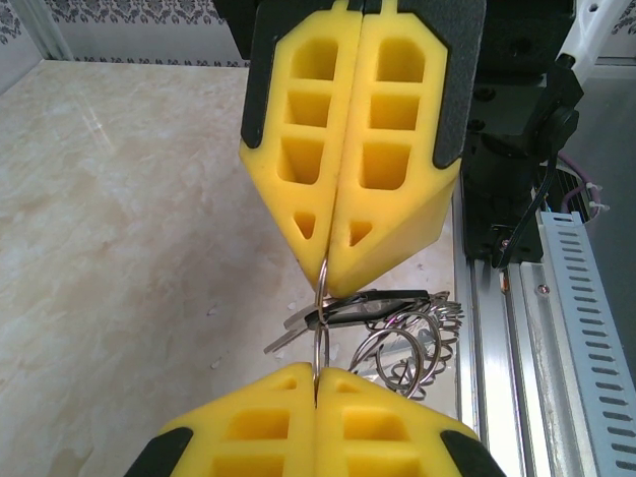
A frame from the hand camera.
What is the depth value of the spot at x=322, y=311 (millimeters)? 99
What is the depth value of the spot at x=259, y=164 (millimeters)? 95
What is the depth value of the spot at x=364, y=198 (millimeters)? 87
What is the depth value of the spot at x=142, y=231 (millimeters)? 432
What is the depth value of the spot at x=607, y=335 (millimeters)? 330
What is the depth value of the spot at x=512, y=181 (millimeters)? 391
